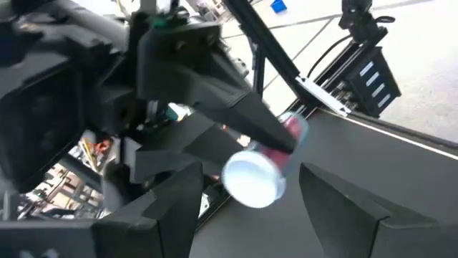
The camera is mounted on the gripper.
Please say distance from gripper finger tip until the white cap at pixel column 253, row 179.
Something like 0.4 in.

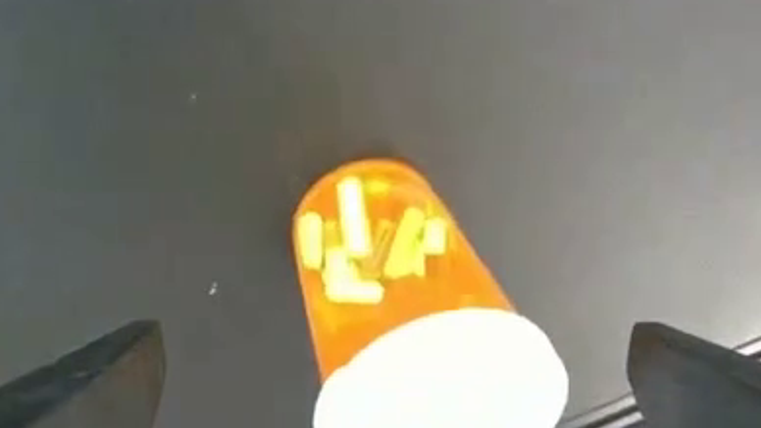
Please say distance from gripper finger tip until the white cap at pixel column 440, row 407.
Something like 0.6 in.

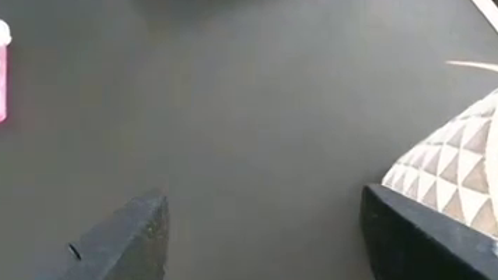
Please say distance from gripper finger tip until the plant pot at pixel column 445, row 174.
Something like 4.9 in.

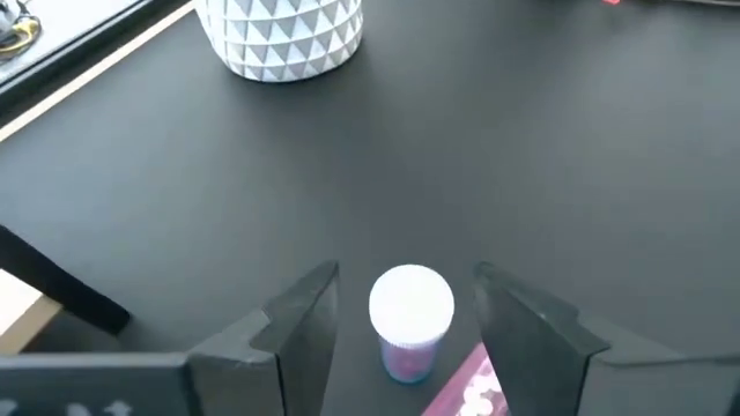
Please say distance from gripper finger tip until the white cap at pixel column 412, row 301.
Something like 0.5 in.

